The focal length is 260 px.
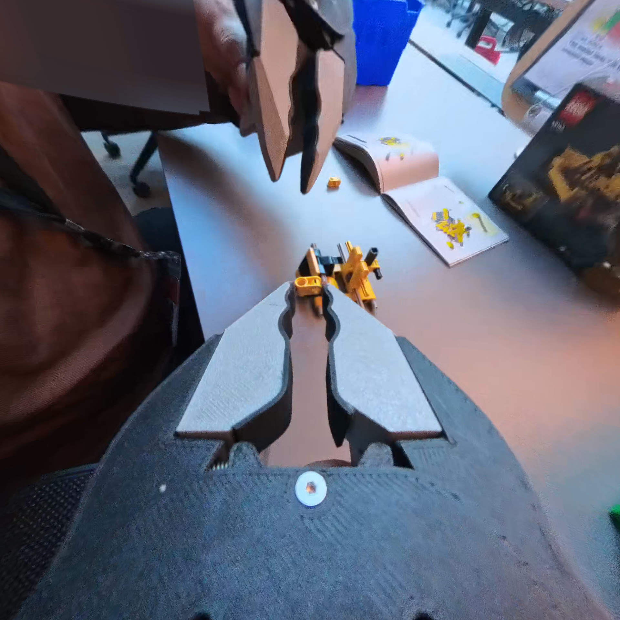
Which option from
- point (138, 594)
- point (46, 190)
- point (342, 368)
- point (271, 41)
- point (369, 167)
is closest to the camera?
point (138, 594)

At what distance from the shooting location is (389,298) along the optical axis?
23.8 cm

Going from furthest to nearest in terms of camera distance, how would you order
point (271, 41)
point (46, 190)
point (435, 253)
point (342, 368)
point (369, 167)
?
point (369, 167), point (435, 253), point (46, 190), point (271, 41), point (342, 368)

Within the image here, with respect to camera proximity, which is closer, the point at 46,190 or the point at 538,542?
the point at 538,542

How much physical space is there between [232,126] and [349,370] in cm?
38.5

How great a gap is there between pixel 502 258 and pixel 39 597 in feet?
1.201

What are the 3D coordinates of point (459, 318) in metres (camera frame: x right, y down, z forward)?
(0.137, 0.008, 0.237)

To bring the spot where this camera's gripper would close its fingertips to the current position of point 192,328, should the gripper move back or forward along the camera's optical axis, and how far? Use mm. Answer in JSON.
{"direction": "forward", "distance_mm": 180}

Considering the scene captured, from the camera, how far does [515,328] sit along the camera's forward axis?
0.240 m

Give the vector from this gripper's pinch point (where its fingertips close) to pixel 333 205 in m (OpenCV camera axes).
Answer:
(0.027, -0.104, 0.139)

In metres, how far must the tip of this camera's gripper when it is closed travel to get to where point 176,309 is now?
0.242

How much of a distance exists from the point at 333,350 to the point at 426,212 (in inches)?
10.90

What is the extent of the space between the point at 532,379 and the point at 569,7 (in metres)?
0.430

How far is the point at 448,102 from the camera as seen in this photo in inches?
18.67

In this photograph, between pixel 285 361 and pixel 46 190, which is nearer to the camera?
pixel 285 361

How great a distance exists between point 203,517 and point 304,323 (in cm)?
17.0

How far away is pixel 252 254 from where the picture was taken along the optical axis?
0.242 meters

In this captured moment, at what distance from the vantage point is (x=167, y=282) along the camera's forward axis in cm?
33.0

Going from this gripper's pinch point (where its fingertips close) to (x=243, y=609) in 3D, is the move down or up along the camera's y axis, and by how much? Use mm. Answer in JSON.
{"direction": "down", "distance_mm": 56}

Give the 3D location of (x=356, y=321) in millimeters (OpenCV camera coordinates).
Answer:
(18, 4, 103)

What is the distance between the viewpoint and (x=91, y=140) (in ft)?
4.298

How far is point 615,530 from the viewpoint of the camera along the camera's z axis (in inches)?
6.60

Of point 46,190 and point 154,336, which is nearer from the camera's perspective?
point 46,190

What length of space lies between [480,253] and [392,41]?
15.16 inches

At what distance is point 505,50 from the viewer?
3.225m

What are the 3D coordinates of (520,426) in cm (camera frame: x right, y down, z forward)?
(15.7, 8.7, 19.4)

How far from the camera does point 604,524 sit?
169 millimetres
